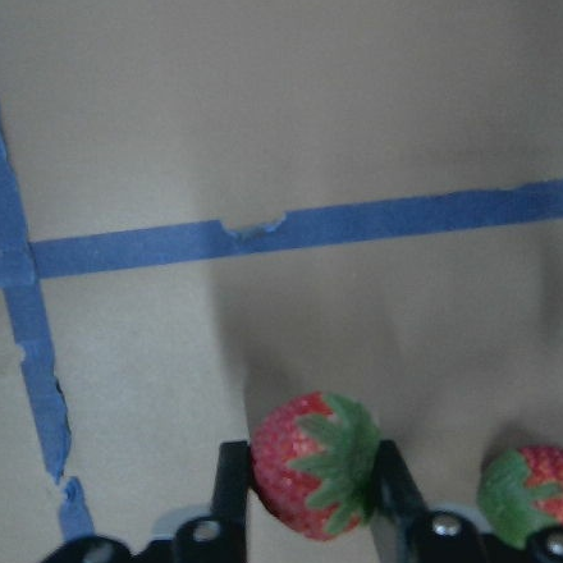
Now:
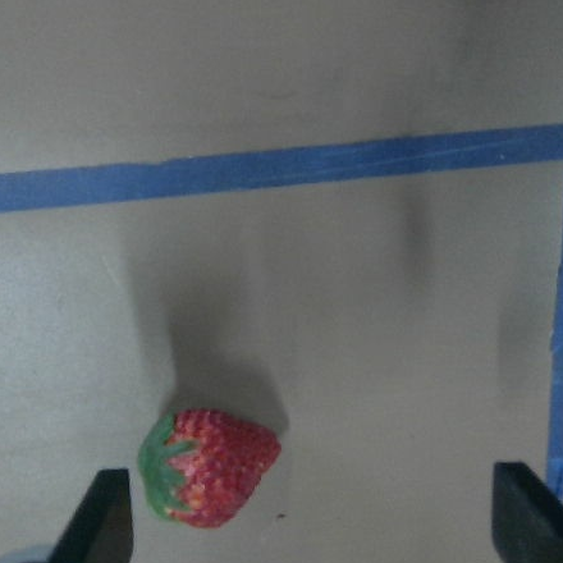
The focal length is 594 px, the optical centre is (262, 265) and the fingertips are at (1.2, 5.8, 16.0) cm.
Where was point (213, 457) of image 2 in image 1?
out of view
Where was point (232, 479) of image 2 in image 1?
out of view
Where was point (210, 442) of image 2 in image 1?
out of view
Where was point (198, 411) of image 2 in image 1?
[544, 448]
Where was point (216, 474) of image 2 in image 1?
out of view
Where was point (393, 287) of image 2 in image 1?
out of view
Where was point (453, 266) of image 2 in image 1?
out of view
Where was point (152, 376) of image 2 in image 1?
[480, 409]
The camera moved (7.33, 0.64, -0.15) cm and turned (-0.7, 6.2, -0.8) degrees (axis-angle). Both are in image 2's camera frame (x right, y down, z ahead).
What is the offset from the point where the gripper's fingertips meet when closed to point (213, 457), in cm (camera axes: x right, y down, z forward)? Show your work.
In image 1: out of view, so can't triangulate
Estimated depth ≈ 15.2 cm
Right of the camera = (x - centre x) × depth / focal length = (213 - 262) × 15.2 / 594 = -1.3 cm
Down from the camera = (y - centre y) × depth / focal length = (457 - 265) × 15.2 / 594 = 4.9 cm
Offset = (right, down, depth) - fingertips = (-1.3, 4.9, 15.2) - (1.2, 5.8, 16.0) = (-2.5, -0.9, -0.8) cm
Between the fingers? maybe
